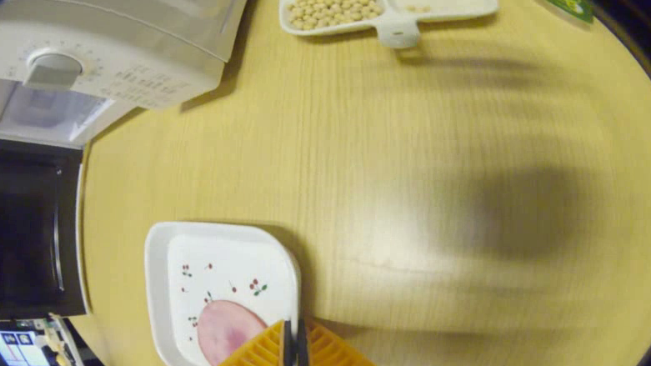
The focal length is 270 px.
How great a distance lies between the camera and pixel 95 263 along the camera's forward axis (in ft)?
0.84

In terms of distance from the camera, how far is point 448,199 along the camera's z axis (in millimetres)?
103

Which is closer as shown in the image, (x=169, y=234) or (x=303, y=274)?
(x=303, y=274)

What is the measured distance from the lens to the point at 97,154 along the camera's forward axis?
282 millimetres

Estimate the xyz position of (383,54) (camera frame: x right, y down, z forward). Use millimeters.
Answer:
(32, -77, 124)

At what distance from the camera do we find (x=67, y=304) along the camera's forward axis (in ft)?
0.79

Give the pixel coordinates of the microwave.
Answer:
(108, 30)

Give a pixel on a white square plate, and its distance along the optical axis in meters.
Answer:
(217, 272), 0.142 meters

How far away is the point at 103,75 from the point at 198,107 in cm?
8.3

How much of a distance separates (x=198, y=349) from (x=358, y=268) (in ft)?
0.46

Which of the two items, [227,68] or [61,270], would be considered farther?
[61,270]

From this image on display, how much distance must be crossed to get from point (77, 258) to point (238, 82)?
0.42 metres

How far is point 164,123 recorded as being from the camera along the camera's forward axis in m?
0.20

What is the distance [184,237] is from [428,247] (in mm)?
150

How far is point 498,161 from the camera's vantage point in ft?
0.31

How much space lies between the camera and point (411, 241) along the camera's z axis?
0.11 m

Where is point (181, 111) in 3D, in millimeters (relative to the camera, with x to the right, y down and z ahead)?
(-115, -72, 192)

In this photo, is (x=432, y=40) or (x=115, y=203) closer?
(x=432, y=40)

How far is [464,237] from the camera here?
0.320ft
